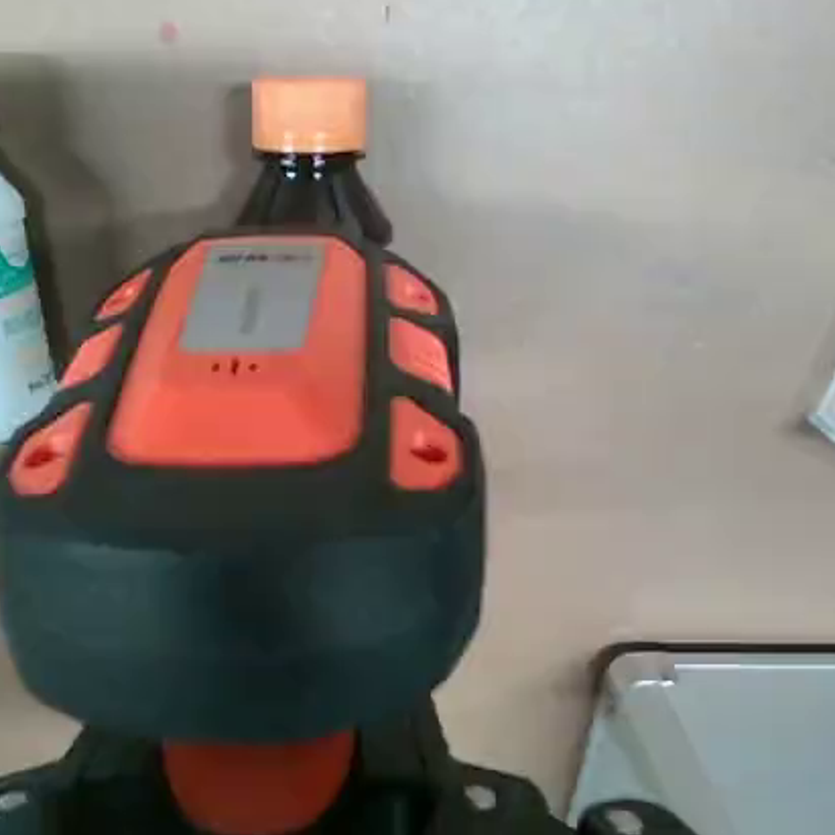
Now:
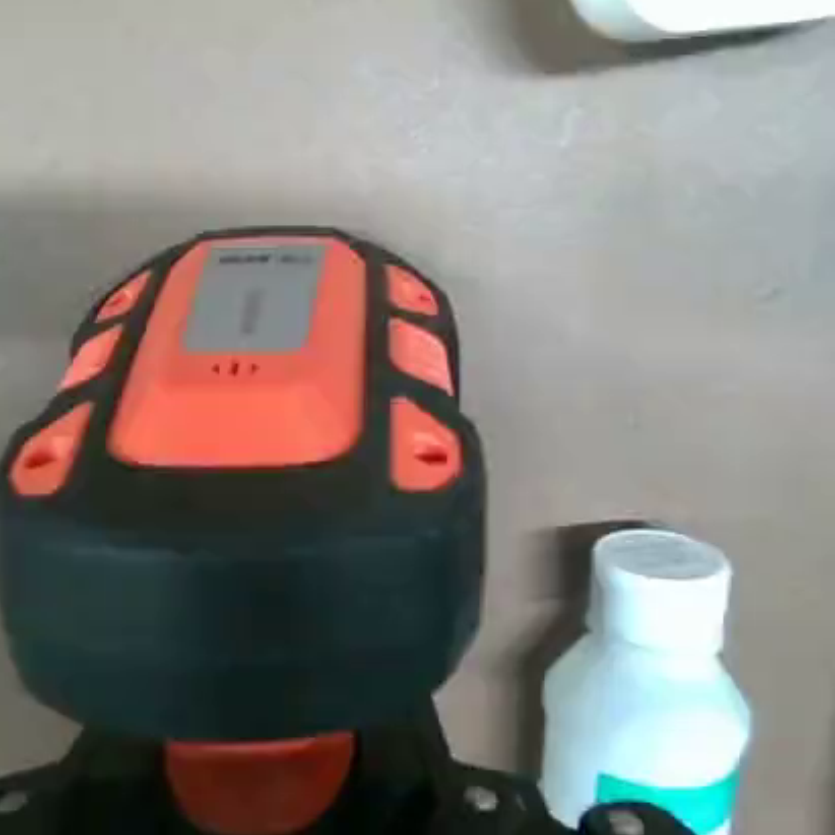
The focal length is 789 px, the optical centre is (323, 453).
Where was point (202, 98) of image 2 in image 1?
out of view
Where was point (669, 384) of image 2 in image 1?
out of view
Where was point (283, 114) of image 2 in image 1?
out of view
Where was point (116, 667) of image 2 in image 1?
on the gripper
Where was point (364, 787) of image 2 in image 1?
on the gripper
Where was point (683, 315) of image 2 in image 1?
out of view
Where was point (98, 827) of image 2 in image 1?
on the gripper
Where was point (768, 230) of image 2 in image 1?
out of view
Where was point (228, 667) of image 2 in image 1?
on the gripper
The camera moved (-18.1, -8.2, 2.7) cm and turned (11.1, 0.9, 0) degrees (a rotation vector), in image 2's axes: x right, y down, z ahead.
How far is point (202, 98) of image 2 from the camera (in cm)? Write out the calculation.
Match in image 1: out of view, so can't triangulate
Estimated depth ~ 16.1 cm
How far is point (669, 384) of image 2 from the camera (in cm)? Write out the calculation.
Match in image 1: out of view, so can't triangulate
Estimated depth ~ 18.3 cm
